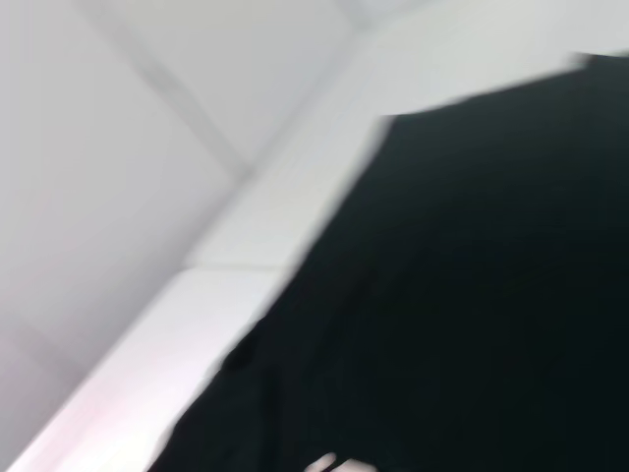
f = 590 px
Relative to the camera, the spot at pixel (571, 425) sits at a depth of 0.323 metres.
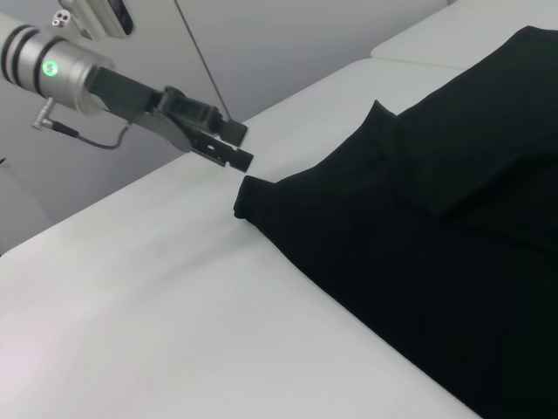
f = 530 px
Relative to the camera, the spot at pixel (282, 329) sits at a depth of 0.368 metres.
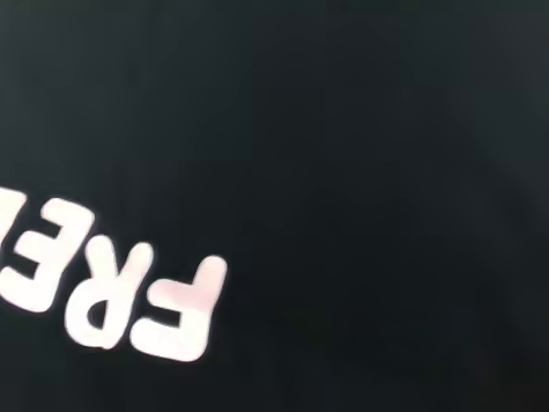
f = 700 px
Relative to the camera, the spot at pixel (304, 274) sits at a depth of 0.284 metres.
